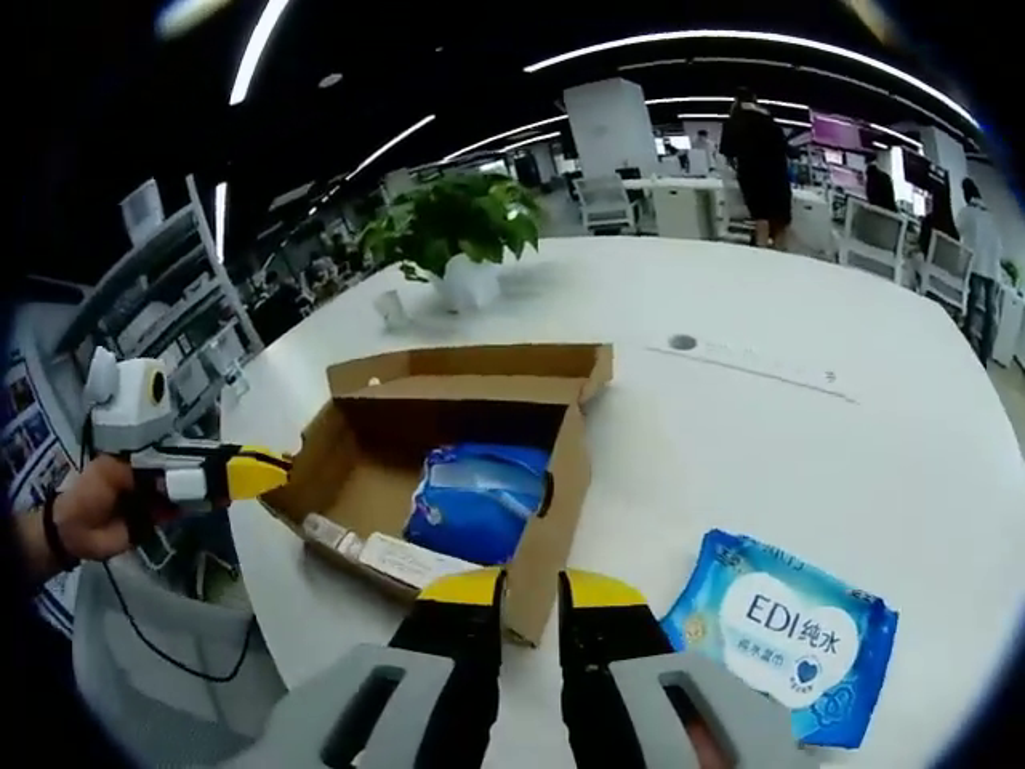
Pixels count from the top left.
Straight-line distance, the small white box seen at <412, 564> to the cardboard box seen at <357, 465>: 23.8 cm.
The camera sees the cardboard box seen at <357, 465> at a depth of 38.5 cm.
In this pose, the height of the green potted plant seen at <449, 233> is 26.4 cm.
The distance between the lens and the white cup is 70.5 cm.
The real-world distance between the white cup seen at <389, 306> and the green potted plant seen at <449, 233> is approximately 25.0 cm.
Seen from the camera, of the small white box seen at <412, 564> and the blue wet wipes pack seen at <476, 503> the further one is the blue wet wipes pack.
